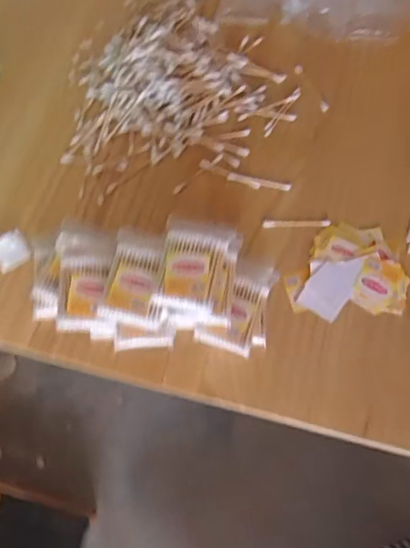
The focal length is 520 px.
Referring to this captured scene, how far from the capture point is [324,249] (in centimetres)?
56.8

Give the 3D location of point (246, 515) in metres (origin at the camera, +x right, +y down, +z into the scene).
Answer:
(0.078, 0.452, 0.956)

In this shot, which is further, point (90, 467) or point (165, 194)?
point (90, 467)

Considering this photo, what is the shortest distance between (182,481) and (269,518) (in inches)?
6.94

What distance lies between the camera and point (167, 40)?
0.64 metres

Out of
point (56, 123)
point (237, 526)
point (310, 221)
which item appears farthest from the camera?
point (237, 526)

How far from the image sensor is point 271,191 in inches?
23.85

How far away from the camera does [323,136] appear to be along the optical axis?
64.9 centimetres

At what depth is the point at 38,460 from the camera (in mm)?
982

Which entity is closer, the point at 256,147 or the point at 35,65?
the point at 256,147

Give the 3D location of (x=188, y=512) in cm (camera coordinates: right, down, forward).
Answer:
(-3.1, 45.0, 96.1)

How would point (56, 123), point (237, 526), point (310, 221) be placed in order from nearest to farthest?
1. point (310, 221)
2. point (56, 123)
3. point (237, 526)

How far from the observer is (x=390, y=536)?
916 millimetres

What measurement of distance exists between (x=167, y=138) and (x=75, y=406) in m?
0.65

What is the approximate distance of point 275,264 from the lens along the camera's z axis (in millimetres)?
574

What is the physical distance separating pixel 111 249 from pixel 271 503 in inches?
26.26

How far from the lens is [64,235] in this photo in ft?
1.71

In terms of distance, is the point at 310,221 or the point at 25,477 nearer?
the point at 310,221

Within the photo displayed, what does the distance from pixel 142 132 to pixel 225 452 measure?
0.66 m

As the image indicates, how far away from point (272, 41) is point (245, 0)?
0.07 meters

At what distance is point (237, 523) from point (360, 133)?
2.332 feet

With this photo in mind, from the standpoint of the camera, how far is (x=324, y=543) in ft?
3.02

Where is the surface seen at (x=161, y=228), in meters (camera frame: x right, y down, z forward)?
(-0.049, -0.050, 0.580)
